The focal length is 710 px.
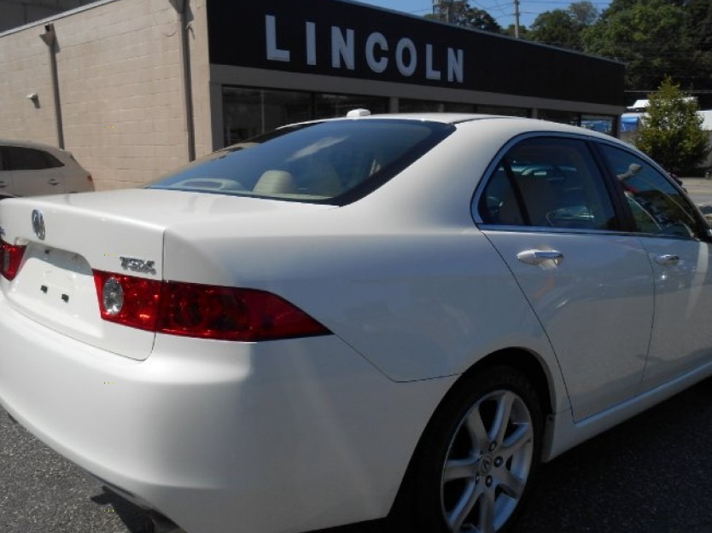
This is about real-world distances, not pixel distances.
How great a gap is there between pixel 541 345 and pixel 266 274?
1.20 meters

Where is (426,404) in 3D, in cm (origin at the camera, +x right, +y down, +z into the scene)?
(22, 44, 224)

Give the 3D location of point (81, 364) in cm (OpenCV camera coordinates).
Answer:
(-85, 30, 219)

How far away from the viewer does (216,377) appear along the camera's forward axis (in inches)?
75.7

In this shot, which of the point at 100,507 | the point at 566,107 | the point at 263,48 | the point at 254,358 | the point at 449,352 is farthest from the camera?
the point at 566,107

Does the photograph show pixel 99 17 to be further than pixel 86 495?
Yes

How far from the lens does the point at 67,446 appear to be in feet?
7.31

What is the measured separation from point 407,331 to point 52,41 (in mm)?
14840

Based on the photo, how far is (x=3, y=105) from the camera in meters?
17.1

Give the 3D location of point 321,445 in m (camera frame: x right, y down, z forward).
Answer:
(-0.10, 0.51, 2.02)

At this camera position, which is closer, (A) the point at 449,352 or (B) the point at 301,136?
(A) the point at 449,352

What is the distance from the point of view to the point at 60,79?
48.5 ft

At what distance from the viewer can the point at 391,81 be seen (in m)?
14.4

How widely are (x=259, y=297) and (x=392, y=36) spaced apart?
43.3 ft

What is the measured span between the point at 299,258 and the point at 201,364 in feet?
1.32

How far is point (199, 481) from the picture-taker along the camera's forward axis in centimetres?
194

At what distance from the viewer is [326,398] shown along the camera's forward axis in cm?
201

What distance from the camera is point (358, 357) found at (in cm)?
207

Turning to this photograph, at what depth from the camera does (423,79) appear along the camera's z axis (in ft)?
50.2

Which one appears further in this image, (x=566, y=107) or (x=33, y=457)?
(x=566, y=107)

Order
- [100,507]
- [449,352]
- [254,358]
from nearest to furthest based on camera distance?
[254,358] → [449,352] → [100,507]

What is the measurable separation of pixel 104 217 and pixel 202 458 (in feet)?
2.67

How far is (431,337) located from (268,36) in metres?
10.5
